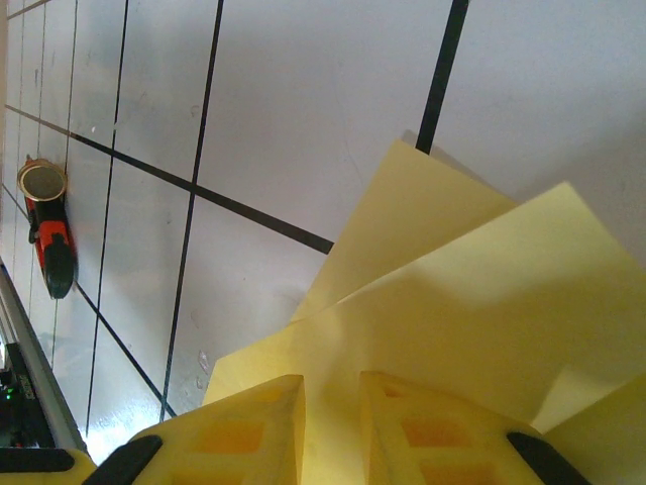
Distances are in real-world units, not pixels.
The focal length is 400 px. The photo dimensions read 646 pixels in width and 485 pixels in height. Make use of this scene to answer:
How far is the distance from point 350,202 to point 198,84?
0.312 feet

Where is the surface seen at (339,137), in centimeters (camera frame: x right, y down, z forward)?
(0.4, -2.9, 10.6)

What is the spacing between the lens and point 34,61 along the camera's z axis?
1.228 feet

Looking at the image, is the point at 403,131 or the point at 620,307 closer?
the point at 620,307

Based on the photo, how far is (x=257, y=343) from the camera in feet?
0.418

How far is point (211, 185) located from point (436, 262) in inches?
3.89

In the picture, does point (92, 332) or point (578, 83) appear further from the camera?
point (92, 332)

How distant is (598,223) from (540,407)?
0.109 feet

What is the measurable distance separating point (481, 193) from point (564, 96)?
21mm

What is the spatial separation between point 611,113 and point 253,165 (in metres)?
0.098

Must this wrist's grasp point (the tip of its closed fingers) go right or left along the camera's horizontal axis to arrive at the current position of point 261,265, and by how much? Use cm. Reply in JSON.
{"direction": "left", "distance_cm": 2.2}

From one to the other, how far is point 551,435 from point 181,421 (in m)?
0.066

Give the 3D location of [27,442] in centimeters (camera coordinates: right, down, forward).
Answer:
(-26.5, 17.5, 35.5)

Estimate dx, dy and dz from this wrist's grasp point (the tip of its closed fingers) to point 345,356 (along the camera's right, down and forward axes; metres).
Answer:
(0.004, -0.007, 0.005)

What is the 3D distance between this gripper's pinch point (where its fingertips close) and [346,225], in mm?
41

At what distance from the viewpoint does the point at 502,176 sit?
77mm

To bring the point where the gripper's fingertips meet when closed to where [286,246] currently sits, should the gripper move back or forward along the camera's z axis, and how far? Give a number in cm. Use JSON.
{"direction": "forward", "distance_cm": 2.8}

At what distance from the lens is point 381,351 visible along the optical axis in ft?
0.298

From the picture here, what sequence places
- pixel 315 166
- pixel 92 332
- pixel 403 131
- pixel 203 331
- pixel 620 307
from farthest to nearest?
pixel 92 332 → pixel 203 331 → pixel 315 166 → pixel 403 131 → pixel 620 307

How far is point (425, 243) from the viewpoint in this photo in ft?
0.290

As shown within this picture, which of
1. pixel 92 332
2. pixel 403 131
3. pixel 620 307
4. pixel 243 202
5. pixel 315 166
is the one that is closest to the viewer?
pixel 620 307

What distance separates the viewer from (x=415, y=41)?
8.9 centimetres

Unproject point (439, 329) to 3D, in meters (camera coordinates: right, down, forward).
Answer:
(0.024, 0.017, 0.082)

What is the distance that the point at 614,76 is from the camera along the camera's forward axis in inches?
2.52

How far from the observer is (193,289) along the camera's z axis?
163mm

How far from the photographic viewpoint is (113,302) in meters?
0.229

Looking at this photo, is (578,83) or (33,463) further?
(33,463)
